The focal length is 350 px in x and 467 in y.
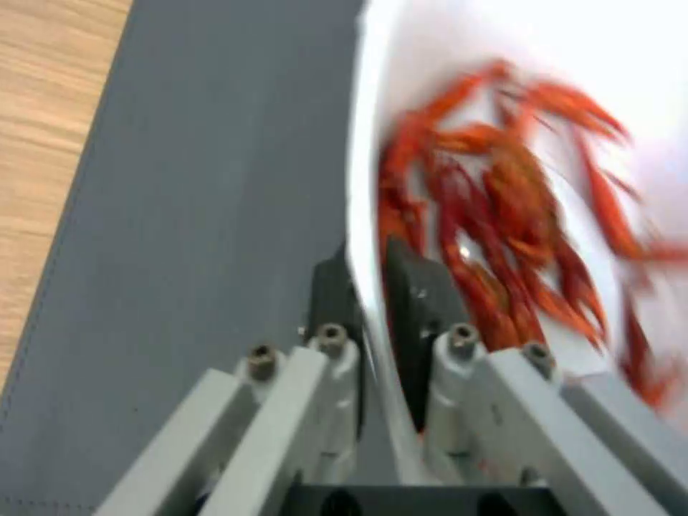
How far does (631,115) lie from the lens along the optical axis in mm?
191

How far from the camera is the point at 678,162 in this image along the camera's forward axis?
0.185 m

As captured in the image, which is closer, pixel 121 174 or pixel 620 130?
pixel 121 174

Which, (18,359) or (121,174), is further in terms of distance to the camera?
(121,174)

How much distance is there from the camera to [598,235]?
20.4 cm

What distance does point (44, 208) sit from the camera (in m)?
0.159

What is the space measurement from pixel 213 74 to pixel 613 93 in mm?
224

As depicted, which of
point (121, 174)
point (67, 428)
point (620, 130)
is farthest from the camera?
point (620, 130)

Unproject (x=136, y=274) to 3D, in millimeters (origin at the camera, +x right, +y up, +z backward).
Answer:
(-94, -5, -158)

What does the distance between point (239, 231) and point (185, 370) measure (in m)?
0.055

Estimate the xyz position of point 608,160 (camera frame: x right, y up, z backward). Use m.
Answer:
(0.154, 0.043, -0.200)

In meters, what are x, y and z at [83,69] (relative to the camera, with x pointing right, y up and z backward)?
(-0.137, 0.076, -0.182)

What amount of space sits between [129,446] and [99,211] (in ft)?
0.270

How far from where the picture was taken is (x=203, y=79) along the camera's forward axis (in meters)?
0.195

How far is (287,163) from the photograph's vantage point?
0.635ft

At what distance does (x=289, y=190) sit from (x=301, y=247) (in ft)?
0.085

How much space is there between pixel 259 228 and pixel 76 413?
96 millimetres

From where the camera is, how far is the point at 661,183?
7.49 inches

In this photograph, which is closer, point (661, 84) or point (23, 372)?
point (23, 372)

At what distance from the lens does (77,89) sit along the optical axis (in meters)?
0.178

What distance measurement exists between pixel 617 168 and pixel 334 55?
176 mm

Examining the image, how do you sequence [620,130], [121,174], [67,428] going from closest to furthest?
1. [67,428]
2. [121,174]
3. [620,130]

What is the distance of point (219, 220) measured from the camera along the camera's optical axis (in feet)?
0.573
